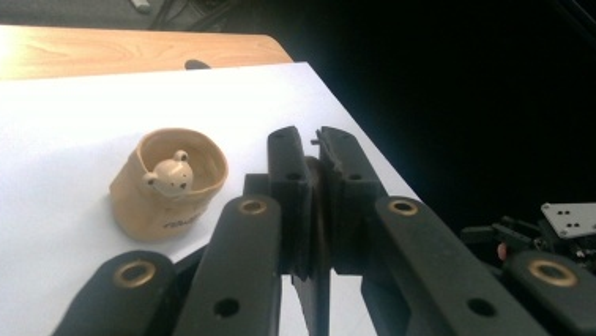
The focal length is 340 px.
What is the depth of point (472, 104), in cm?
106.7
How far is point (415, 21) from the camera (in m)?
1.097
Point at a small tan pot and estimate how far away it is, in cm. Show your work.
Position in the image: (156, 215)
Edge pixels: (130, 236), (200, 135)
Apparent size = sqrt((200 - 130)^2 + (236 - 135)^2) = 123 px
Physical size ≈ 10.5 cm
Distance = focal length * physical size / apparent size = 340 * 10.5 / 123 = 29.0 cm
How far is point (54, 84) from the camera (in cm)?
34.0
